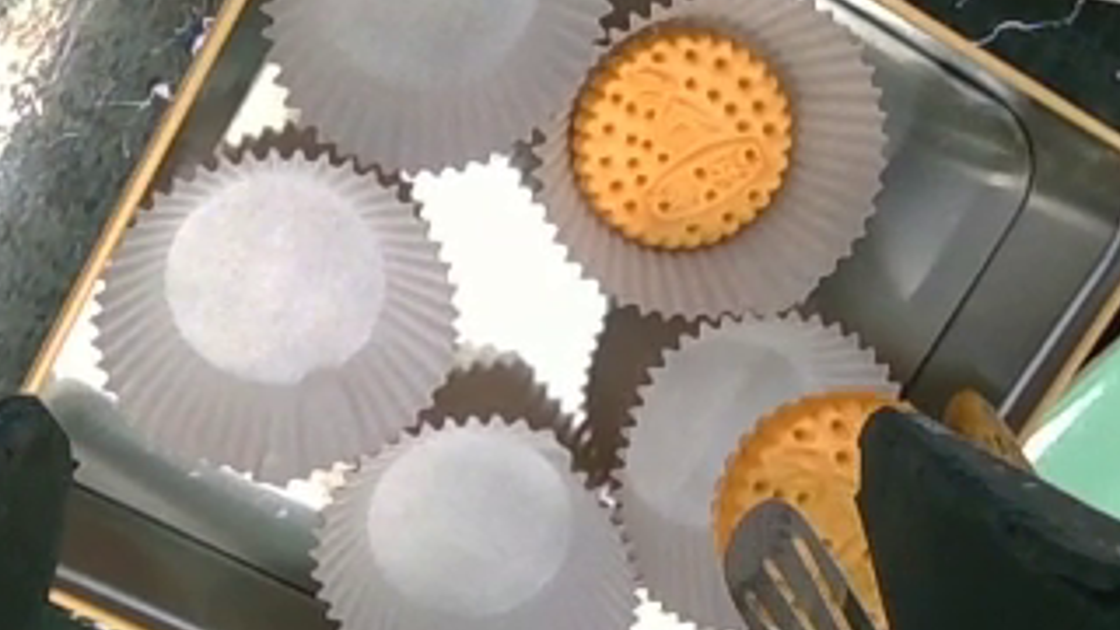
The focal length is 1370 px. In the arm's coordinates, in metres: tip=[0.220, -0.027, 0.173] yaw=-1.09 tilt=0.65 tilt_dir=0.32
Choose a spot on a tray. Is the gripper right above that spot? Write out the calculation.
Tray: at (1016, 229)
Spot straight below the gripper: (403, 204)
Gap right in the image ≈ 0.145 m
Gap up in the image ≈ -0.011 m
Image right, in the arm's axes = (cos(yaw), sin(yaw)) = (cos(-1.09), sin(-1.09)) = (0.462, -0.887)
Image up, in the arm's axes = (-sin(yaw), cos(yaw)) = (0.887, 0.462)
Move = gap right × image right + gap up × image up = 0.145 × (0.462, -0.887) + (-0.011) × (0.887, 0.462) = (0.057, -0.134) m
New position = tip + move = (0.220, -0.027) + (0.057, -0.134) = (0.277, -0.161) m
Length of the move = √(0.057² + (-0.134)²) = 0.146 m
Lined up (within 0.02 m)? 0.146 ≥ 0.02, so no
